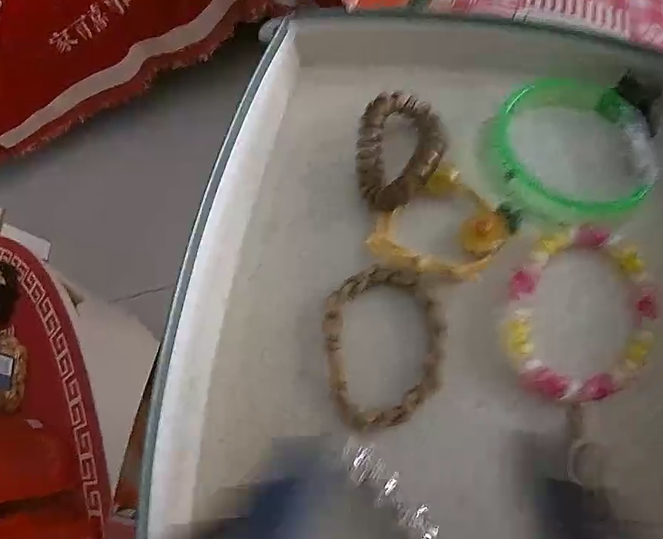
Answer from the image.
**Depth of point (x=590, y=242) from the viewer? Report lengths in cm. Roughly is fine. Reply in plain English.**
Point (x=590, y=242) lies at roughly 16 cm from the camera.

**From where the camera stands, is point (x=472, y=219) or the silver hair clip located at (x=408, y=509) closer? Reply in plain English.**
Measured from the camera, the closer of point (x=472, y=219) and the silver hair clip located at (x=408, y=509) is the silver hair clip located at (x=408, y=509).

**How far are the silver hair clip located at (x=408, y=509) and the white tray located at (x=236, y=233) from each other? Report lengths in cm. Roughly is fine. Reply in plain English.**
The silver hair clip located at (x=408, y=509) and the white tray located at (x=236, y=233) are 13 cm apart.

**whether the white tray located at (x=236, y=233) is farther from the viewer than point (x=175, y=195)
Reply YES or NO.**
NO

**depth of point (x=211, y=252)
Report lengths in cm. Roughly is fine. Reply in plain English.**
Seen from the camera, point (x=211, y=252) lies at a depth of 18 cm.

